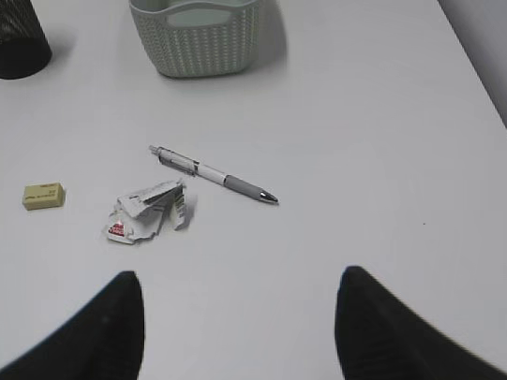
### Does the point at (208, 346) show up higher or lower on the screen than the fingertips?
In the frame, the point at (208, 346) appears lower than the fingertips.

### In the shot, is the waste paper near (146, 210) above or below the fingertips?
The waste paper near (146, 210) appears above the fingertips in the shot.

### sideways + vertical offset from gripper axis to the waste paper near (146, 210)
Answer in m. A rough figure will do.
The gripper should go 0.08 meters left and 0.09 meters down.

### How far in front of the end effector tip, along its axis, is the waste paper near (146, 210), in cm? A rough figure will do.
26 centimeters or so.

